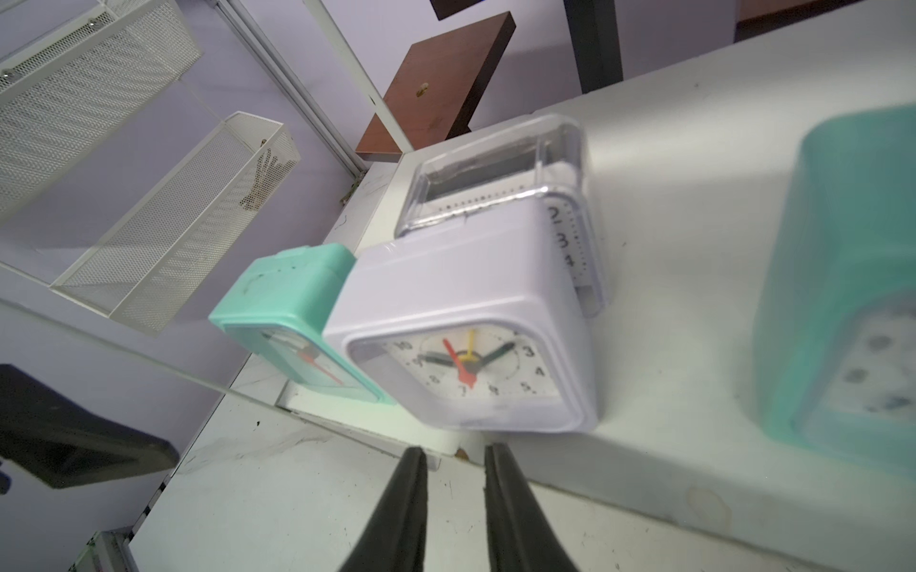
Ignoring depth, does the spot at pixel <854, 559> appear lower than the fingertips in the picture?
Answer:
Yes
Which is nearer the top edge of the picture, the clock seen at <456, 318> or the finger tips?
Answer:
The clock seen at <456, 318>
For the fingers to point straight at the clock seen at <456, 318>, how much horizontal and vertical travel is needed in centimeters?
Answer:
Right by 0.0 cm and up by 5.1 cm
